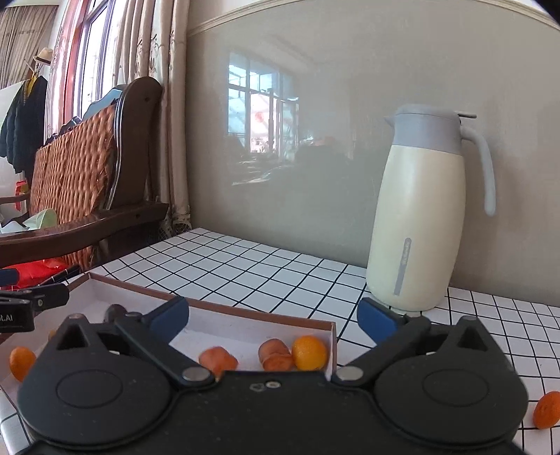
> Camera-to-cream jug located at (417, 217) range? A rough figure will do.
284mm
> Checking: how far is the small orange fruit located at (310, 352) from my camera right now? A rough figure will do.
221mm
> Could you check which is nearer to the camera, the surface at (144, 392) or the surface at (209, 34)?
The surface at (144, 392)
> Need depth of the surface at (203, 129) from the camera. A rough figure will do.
603mm
